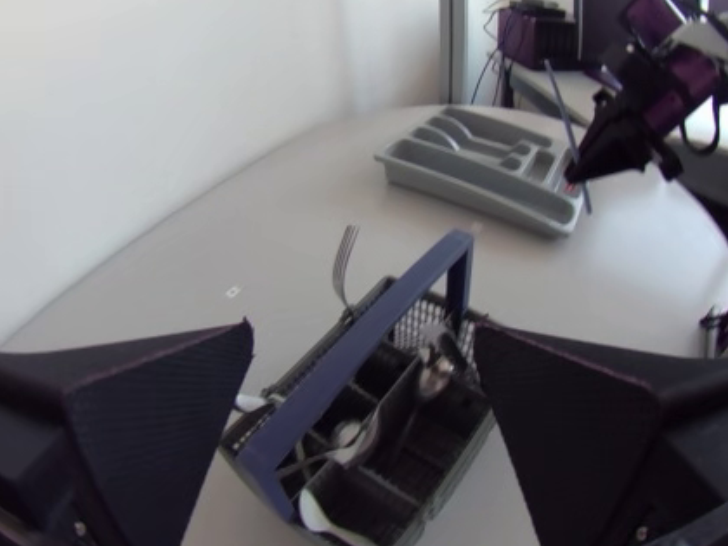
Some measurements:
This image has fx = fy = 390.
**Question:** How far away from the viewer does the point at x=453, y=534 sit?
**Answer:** Around 11.7 in.

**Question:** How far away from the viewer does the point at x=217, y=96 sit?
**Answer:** Around 26.3 in.

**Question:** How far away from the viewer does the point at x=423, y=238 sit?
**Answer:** Around 23.1 in.

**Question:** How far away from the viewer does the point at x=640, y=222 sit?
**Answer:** Around 22.4 in.

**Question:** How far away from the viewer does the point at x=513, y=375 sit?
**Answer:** Around 3.3 in.

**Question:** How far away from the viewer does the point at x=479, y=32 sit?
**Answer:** Around 52.8 in.

